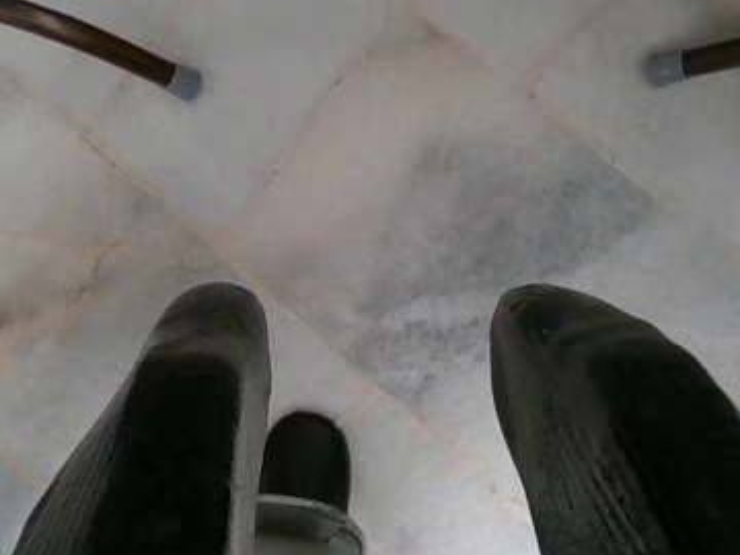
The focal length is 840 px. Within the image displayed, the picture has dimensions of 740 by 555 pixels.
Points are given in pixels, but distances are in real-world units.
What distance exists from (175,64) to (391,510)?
0.388m

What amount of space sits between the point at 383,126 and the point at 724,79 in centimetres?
26.9

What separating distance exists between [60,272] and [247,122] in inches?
7.78

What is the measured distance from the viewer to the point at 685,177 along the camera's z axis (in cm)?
67.8

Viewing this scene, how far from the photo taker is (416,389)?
0.658 metres

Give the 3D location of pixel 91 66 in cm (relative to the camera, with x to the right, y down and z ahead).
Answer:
(-23.5, -17.8, 67.1)

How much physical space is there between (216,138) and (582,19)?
31.1cm

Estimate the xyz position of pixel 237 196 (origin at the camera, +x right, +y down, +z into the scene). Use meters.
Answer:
(-0.109, -0.066, 0.666)

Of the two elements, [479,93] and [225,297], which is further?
[479,93]

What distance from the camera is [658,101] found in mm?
683

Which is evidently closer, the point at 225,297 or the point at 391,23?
the point at 225,297

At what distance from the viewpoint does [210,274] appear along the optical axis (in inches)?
26.00

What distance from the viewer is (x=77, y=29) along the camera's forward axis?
0.586 meters

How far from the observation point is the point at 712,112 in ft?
2.241

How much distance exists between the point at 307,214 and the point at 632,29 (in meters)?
0.299

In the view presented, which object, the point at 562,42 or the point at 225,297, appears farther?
the point at 562,42

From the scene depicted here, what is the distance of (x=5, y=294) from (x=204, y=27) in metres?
0.278

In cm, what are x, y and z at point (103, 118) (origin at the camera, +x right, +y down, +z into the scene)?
(-22.3, -13.3, 66.8)

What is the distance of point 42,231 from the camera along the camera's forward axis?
0.658m

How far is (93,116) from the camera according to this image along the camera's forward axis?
668 millimetres

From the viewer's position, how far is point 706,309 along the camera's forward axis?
2.197 ft
